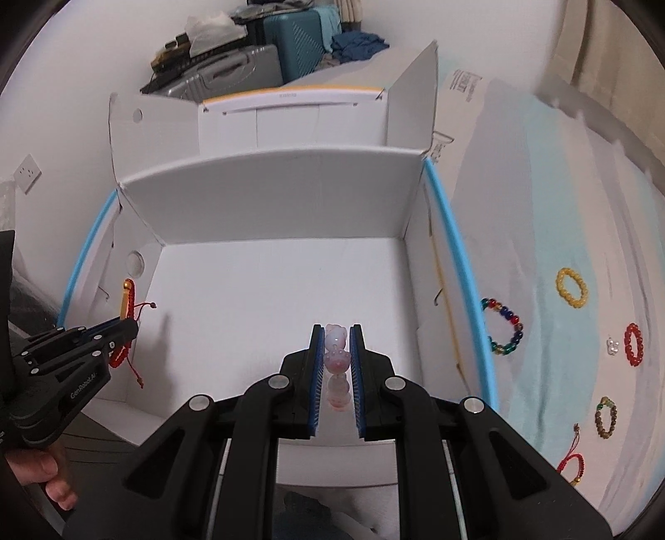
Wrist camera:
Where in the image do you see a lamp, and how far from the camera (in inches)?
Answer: I can't see the lamp here.
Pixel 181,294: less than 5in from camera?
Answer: No.
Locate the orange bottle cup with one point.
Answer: I can't spot any orange bottle cup.
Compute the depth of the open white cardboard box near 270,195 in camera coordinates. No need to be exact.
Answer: Roughly 10in.
